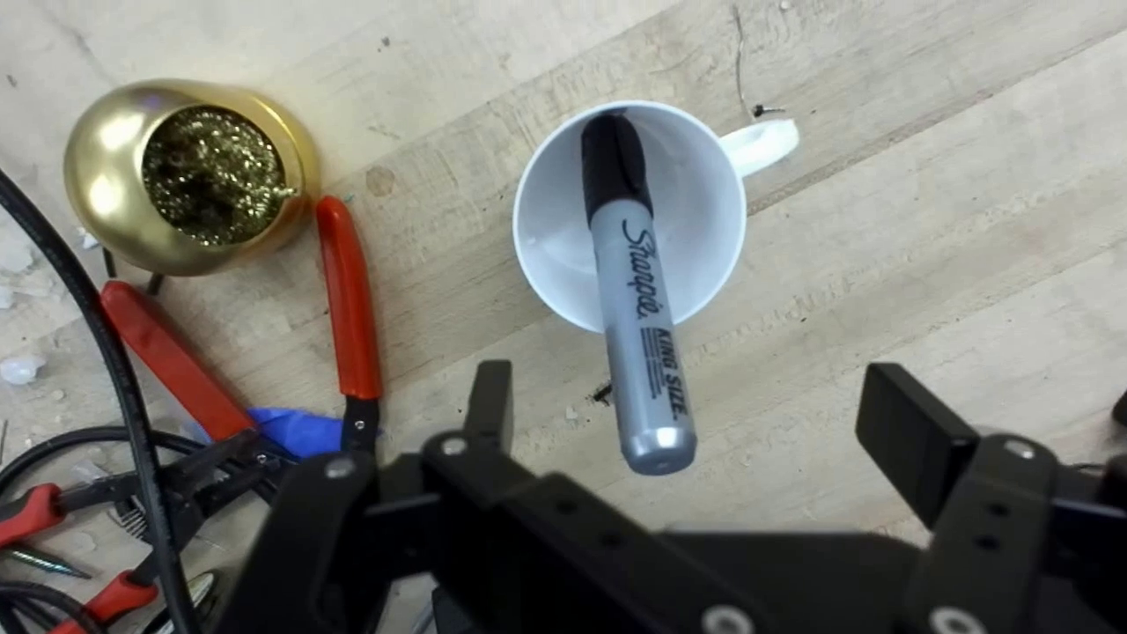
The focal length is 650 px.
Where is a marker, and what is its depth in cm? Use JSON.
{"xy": [647, 379], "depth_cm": 17.5}
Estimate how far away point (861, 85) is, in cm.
27.3
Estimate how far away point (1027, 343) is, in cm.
31.4
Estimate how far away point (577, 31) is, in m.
0.259
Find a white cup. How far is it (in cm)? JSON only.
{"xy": [698, 161], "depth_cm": 20.9}
